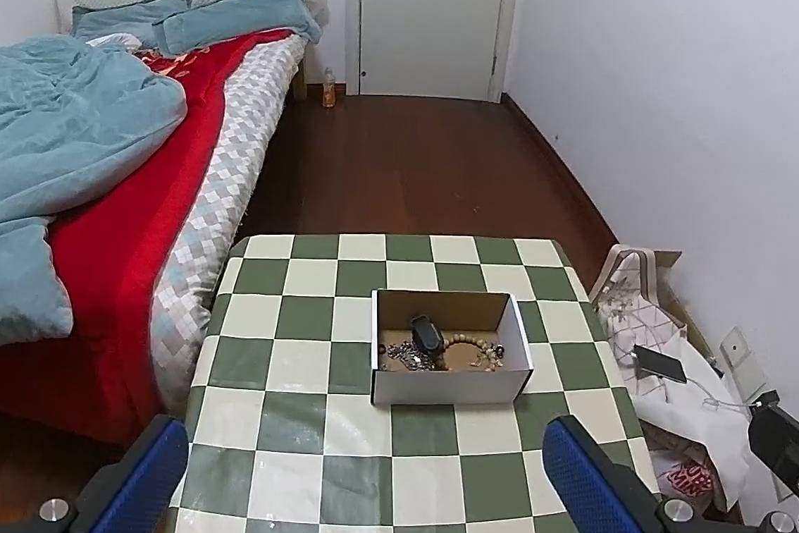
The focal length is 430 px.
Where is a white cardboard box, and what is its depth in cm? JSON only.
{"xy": [447, 386], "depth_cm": 46.9}
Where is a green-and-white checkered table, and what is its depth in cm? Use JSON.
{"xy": [345, 489], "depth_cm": 42.5}
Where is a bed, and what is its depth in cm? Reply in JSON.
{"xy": [63, 179], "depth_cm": 61.9}
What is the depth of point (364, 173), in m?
1.74
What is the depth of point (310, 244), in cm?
70.4
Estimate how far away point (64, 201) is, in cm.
62.1
